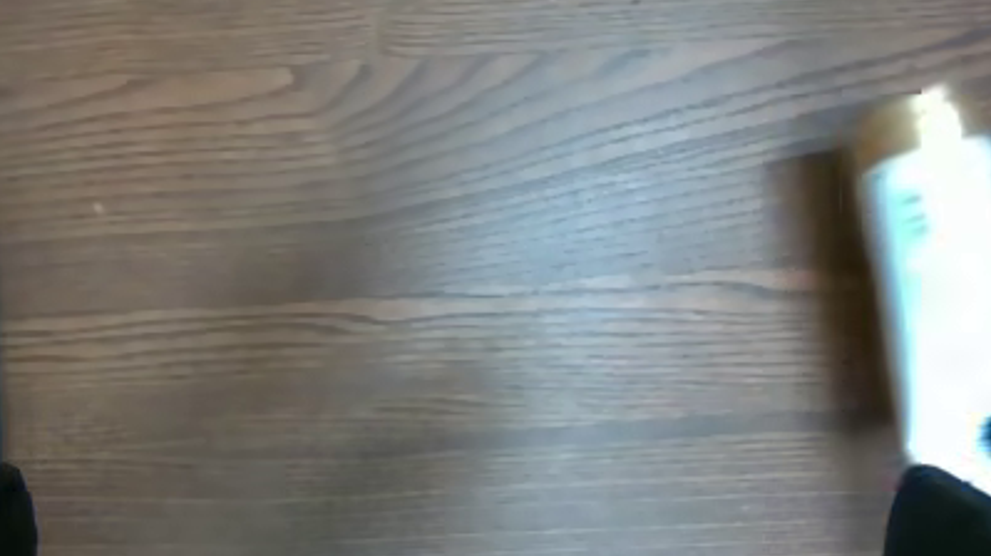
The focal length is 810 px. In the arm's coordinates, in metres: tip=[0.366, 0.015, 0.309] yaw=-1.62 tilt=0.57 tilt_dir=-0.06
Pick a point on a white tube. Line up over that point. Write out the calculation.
White tube: pixel (982, 346)
Where the gripper would land: (441, 362)
Gap right in the image ≈ 0.223 m
Gap up in the image ≈ 0.013 m
Image right, in the arm's axes = (cos(yaw), sin(yaw)) = (cos(-1.62), sin(-1.62)) = (-0.049, -0.999)
Image up, in the arm's axes = (-sin(yaw), cos(yaw)) = (0.999, -0.049)
Move = gap right × image right + gap up × image up = 0.223 × (-0.049, -0.999) + 0.013 × (0.999, -0.049) = (0.002, -0.223) m
Target = tip + move = (0.366, 0.015) + (0.002, -0.223) = (0.368, -0.208) m
Length of the move = √(0.002² + (-0.223)²) = 0.223 m
Lined up before the move (within 0.02 m)? 0.223 ≥ 0.02, so no
